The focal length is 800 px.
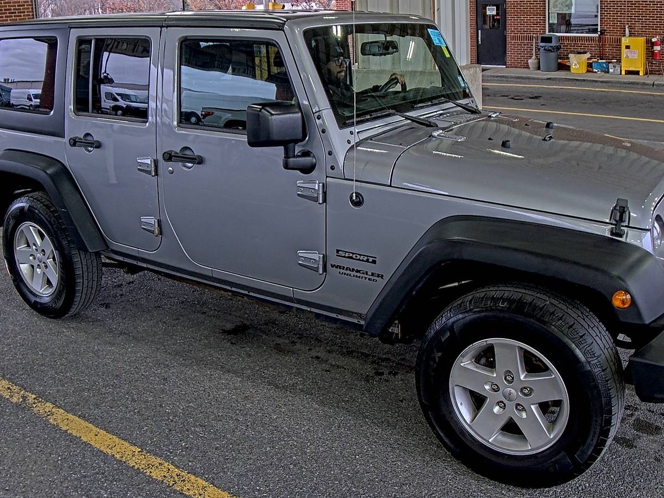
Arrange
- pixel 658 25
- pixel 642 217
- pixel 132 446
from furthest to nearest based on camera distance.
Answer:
pixel 658 25
pixel 132 446
pixel 642 217

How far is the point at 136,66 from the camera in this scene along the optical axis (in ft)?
15.6

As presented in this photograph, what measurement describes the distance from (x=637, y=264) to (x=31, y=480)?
290 centimetres

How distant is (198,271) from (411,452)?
5.72ft

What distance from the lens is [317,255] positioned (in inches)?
165

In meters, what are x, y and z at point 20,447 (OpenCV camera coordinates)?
(-1.57, 1.00, 4.10)

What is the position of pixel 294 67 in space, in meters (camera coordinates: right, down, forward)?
(-0.19, -0.91, 4.03)

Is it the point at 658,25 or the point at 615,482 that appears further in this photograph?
the point at 658,25

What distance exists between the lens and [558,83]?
20.9 m

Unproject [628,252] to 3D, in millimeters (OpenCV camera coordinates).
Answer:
(1232, 13, 3271)

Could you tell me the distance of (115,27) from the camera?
192 inches

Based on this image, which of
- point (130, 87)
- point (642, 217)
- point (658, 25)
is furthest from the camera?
point (658, 25)

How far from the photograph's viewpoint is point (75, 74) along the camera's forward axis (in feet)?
16.9

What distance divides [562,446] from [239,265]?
81.2 inches

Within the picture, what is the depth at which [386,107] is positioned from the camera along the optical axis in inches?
172

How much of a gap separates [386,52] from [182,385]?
228 cm

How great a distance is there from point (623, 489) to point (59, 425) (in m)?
2.86

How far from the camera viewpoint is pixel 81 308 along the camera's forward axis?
5670mm

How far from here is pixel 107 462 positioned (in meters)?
3.92

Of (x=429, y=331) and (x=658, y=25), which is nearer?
(x=429, y=331)

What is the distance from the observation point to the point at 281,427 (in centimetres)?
418

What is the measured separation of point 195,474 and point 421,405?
1.11m

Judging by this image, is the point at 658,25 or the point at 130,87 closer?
the point at 130,87
